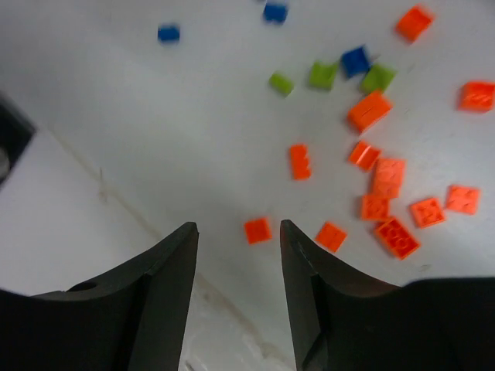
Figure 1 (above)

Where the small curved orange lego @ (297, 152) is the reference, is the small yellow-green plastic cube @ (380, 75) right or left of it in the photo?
right
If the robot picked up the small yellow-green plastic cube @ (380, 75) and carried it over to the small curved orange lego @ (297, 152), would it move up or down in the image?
down
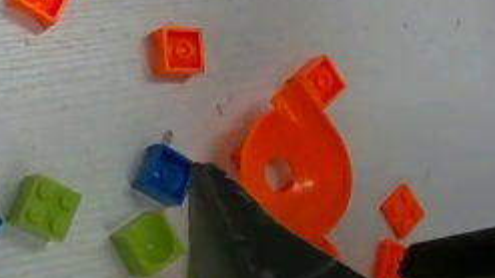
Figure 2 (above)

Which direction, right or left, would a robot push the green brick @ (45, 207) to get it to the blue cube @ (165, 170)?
right
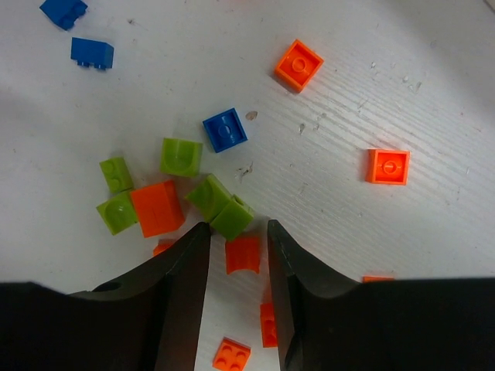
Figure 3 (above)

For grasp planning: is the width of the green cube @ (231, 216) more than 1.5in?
no
